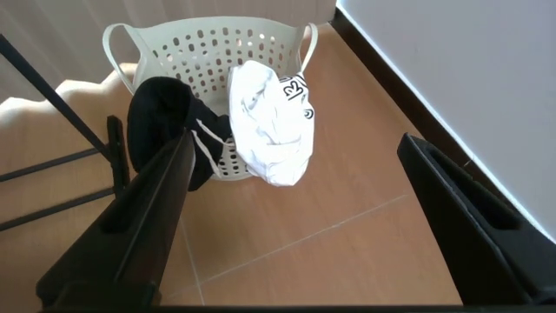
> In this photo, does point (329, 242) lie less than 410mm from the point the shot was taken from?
No
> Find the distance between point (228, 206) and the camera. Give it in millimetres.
About 822mm
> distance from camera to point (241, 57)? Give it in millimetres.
About 862mm
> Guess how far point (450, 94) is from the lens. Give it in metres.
About 0.841m
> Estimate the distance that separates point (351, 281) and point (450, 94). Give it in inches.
About 24.2in
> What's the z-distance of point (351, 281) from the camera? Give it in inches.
About 28.4in
